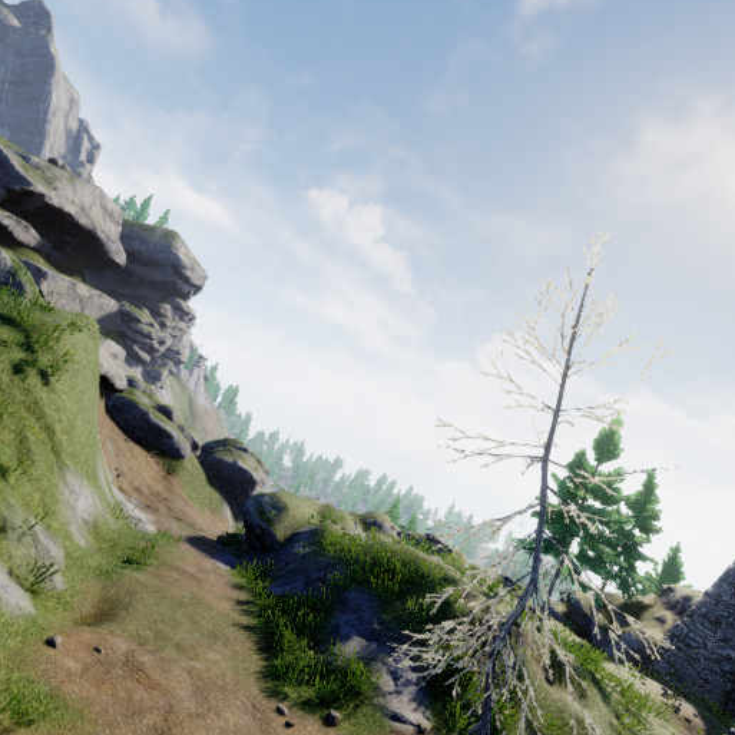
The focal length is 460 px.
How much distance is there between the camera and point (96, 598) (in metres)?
10.1

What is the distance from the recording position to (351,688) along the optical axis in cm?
947

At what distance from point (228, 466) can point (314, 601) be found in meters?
24.4

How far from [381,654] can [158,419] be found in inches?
1044

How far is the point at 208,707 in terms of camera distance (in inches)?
289

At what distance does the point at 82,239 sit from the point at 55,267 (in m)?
5.06

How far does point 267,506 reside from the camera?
20.3m

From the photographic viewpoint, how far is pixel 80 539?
41.2ft

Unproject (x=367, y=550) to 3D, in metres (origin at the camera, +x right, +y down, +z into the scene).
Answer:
(-0.04, 6.65, 16.16)

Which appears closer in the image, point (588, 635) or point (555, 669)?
point (555, 669)

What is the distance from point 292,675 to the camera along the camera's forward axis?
910cm

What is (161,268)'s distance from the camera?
7447cm

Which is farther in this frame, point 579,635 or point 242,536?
point 579,635

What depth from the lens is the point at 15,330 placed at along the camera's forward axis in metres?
14.0

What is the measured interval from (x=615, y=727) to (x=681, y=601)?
20.3 m

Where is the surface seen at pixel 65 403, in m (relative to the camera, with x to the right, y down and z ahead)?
(-9.97, 1.22, 14.47)

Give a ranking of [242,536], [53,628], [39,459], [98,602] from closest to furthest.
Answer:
[53,628]
[98,602]
[39,459]
[242,536]

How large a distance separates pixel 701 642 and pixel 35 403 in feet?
100

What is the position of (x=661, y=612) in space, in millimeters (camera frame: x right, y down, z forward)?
(17912, 15138, 28354)

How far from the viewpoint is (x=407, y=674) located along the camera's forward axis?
10.00m

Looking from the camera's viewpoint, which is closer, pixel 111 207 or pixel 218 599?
pixel 218 599

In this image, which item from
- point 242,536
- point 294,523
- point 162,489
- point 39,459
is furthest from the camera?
point 162,489

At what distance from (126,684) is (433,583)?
29.9 ft
